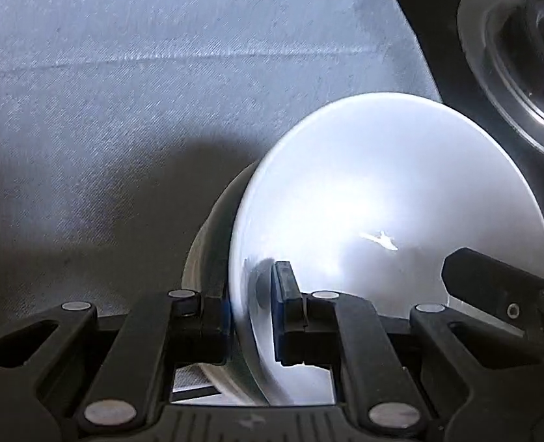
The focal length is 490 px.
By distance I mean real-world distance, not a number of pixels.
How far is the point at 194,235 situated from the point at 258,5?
177 mm

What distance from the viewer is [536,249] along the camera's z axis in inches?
5.93

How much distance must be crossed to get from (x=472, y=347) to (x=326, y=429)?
1.51 inches

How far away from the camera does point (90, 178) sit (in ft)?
0.83

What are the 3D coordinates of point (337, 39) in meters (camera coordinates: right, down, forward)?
(0.048, -0.131, 0.330)

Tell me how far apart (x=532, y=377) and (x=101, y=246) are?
0.22 meters

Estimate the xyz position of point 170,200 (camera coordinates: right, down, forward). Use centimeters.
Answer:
(-5.6, -1.1, 26.2)

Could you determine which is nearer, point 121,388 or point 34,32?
point 121,388

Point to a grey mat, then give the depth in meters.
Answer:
(88,59), 0.274 meters

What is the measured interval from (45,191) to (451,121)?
20.9 cm

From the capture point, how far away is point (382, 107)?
14.5cm

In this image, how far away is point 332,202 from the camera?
0.17 m

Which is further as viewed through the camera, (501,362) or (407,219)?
(407,219)

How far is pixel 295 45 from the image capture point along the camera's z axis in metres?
0.32

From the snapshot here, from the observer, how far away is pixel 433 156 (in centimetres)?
15.8

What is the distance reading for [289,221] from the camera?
16.3 centimetres

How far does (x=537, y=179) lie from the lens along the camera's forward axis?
335 mm

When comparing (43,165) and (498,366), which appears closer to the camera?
(498,366)
